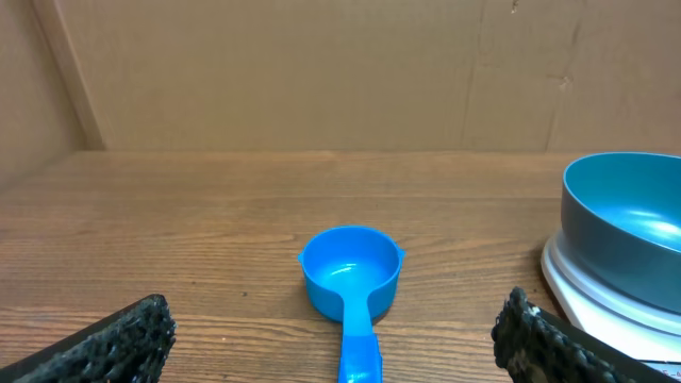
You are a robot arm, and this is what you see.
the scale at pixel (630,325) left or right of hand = right
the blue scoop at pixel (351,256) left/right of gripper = right
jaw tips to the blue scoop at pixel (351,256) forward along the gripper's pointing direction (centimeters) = 21.2
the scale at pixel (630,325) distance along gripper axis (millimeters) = 119
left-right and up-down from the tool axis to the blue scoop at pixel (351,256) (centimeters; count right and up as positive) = 1.0, -13.8
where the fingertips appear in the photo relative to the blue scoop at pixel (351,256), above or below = below
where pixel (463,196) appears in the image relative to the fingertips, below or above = above
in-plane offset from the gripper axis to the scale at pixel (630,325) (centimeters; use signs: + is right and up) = 22.0, -13.3
